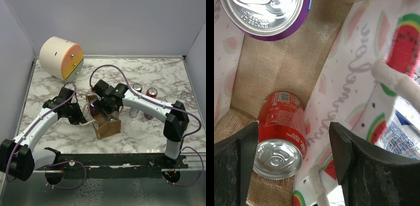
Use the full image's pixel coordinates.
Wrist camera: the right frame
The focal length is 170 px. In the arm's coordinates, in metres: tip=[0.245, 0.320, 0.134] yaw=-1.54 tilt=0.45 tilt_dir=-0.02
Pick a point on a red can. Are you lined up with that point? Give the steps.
Red can: at (280, 139)
Going straight down, the gripper lands at: (293, 83)
Gap right in the image ≈ -0.013 m
Gap up in the image ≈ -0.021 m
Image right, in the arm's axes = (cos(yaw), sin(yaw)) = (cos(-1.54), sin(-1.54)) = (0.031, -1.000)
Image up, in the arm's axes = (-sin(yaw), cos(yaw)) = (1.000, 0.031)
Move = gap right · image right + gap up · image up = -0.013 · (0.031, -1.000) + (-0.021) · (1.000, 0.031) = (-0.021, 0.012) m
New position = tip + move = (0.245, 0.320) + (-0.021, 0.012) = (0.224, 0.332) m
Length of the move = √((-0.021)² + 0.012²) = 0.024 m
Lined up (within 0.02 m)? 0.024 ≥ 0.02, so no
